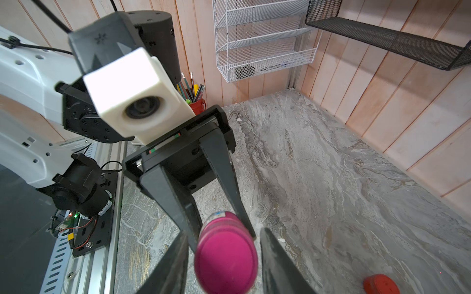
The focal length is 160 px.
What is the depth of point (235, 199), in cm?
12.3
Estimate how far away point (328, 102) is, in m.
0.629
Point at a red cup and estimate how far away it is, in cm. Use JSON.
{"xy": [226, 260], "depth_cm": 7.8}
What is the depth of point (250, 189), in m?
0.424
